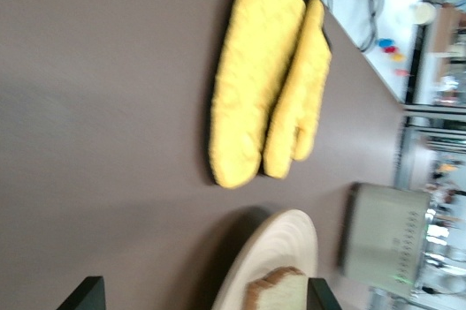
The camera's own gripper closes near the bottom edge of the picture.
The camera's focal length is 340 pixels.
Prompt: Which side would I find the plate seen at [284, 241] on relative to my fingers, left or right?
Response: right

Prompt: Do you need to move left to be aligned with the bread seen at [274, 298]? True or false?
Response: false

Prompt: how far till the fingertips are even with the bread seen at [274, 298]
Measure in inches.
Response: approx. 8.9 inches

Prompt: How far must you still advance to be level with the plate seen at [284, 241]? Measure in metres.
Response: approx. 0.258 metres

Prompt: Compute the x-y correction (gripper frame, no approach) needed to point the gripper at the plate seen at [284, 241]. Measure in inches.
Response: 3.2 inches right, then 2.0 inches down

